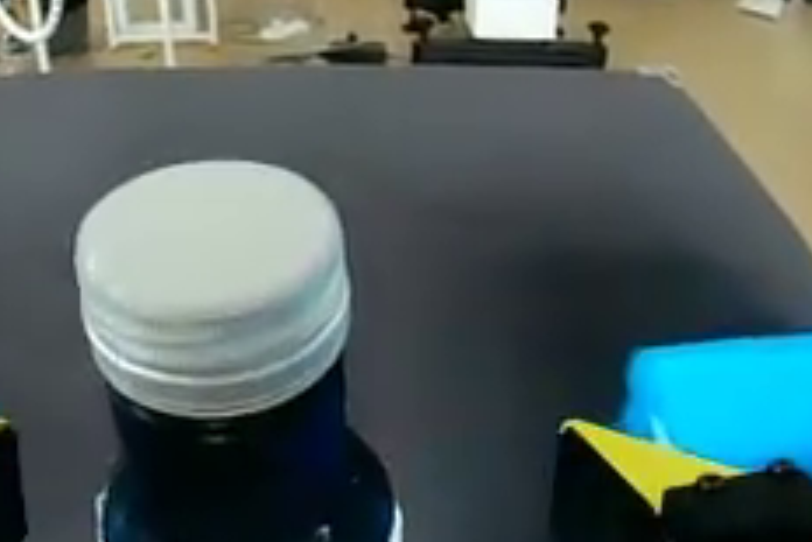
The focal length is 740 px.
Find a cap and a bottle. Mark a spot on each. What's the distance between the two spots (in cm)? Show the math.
Cap: at (208, 267), depth ≈ 9.7 cm
Bottle: at (246, 515), depth ≈ 11.0 cm
Gap across the image ≈ 4.2 cm
Depth gap = 11.0 - 9.7 = 1.3 cm
Total distance = sqrt(gap across the image^2 + depth gap^2) = sqrt(4.2^2 + 1.3^2) = 4.4 cm
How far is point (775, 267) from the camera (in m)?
0.397
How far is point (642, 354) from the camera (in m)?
0.250
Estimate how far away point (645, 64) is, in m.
2.745
